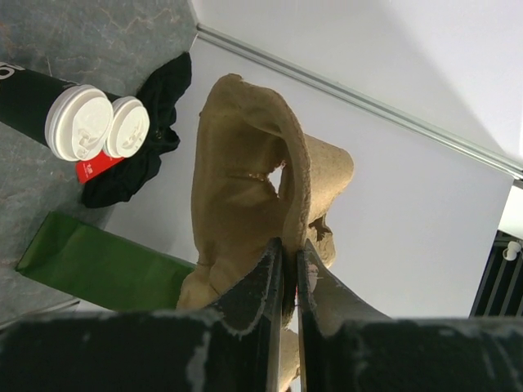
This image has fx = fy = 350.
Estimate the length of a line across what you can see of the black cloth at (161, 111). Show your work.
Actual size ≈ 39.2 cm
Edge pixels: (108, 205), (191, 60)
Size in pixels = √((191 - 108)² + (205 - 60)²) = 167 px
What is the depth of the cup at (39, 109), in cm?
38.8
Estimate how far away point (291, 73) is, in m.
0.921
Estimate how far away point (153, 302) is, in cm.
58.0
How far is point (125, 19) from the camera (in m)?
0.577
